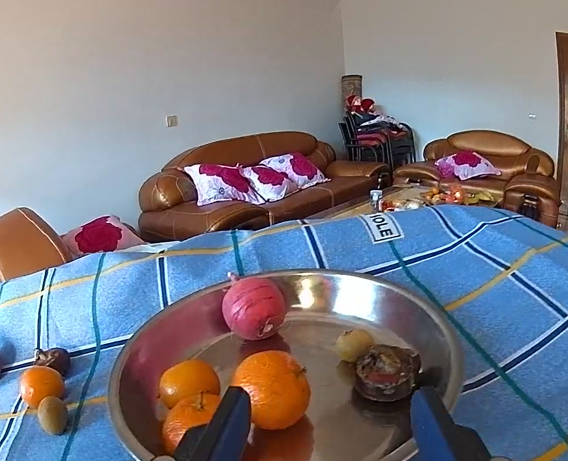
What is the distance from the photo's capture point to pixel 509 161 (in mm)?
2968

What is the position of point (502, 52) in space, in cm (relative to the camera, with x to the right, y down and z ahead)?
(226.0, -211.5, 311.6)

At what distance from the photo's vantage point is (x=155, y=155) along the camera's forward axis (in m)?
2.722

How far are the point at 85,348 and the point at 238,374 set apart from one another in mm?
208

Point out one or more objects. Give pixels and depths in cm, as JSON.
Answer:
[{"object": "pink fruit", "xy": [254, 308], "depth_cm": 27.7}, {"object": "steel bowl", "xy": [442, 342], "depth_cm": 21.1}]

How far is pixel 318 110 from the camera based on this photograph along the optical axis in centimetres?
404.9

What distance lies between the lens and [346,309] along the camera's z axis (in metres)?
0.302

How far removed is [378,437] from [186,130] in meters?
3.019

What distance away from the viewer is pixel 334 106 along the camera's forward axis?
4.261 meters

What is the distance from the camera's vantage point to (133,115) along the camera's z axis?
2.537 m

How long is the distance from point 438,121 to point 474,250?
400.0 cm

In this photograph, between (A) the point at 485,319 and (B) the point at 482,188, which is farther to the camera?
(B) the point at 482,188

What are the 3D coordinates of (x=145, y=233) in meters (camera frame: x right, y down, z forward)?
(-0.997, -0.011, 2.492)

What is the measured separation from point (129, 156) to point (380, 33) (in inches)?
128.86

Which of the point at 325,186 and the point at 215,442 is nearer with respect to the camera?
the point at 215,442

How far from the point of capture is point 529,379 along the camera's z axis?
0.620 feet

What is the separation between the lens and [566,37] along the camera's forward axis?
2603 millimetres
